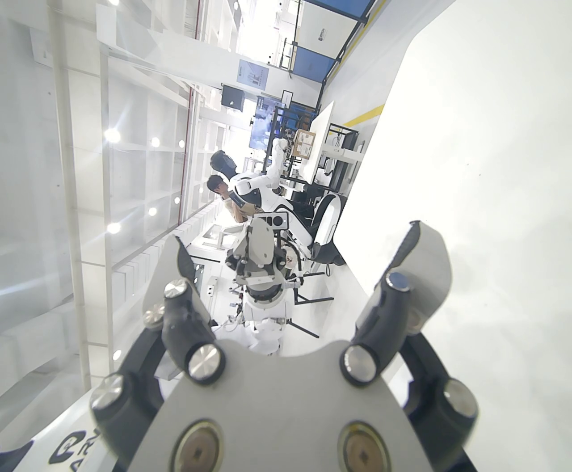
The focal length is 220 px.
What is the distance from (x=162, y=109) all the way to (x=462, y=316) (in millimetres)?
5926

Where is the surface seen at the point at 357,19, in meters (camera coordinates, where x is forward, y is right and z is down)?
(2.710, 0.910, -2.767)

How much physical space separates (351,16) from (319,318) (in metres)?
3.999

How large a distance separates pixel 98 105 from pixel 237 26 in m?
4.399

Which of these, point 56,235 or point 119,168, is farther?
point 119,168

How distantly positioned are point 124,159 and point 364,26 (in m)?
4.536

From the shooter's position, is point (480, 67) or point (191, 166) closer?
point (480, 67)

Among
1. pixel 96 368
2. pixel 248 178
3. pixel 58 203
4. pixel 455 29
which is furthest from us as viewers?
pixel 96 368

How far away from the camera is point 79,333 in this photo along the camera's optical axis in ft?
10.555

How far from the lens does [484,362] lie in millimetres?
209

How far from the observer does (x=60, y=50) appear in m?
2.583

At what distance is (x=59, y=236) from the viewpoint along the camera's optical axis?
2804mm

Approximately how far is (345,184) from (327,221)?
672 millimetres

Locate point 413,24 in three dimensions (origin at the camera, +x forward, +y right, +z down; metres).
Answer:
(1.589, 0.978, -1.579)

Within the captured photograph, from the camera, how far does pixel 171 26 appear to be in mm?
4303

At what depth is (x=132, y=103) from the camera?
3838mm

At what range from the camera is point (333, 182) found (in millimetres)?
2536

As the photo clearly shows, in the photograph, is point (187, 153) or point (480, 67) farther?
point (187, 153)

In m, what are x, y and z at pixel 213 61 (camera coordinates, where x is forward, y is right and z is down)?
(3.927, -1.488, -3.212)

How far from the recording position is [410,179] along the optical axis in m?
0.386

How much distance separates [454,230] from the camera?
277 millimetres

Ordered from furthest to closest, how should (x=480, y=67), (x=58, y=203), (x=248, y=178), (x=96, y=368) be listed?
1. (x=96, y=368)
2. (x=58, y=203)
3. (x=248, y=178)
4. (x=480, y=67)

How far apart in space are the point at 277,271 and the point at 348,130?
2163mm
